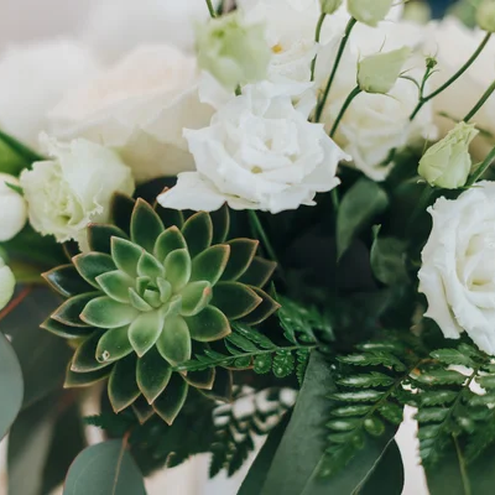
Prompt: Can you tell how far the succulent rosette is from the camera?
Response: Looks like 17.3 inches.

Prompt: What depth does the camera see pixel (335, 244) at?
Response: Around 19.2 inches.

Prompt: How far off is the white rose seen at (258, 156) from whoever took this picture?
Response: Maybe 16.1 inches.

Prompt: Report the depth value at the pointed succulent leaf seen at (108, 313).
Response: The pointed succulent leaf seen at (108, 313) sits about 17.0 inches away.

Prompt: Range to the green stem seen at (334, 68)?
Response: 17.0 inches from the camera.

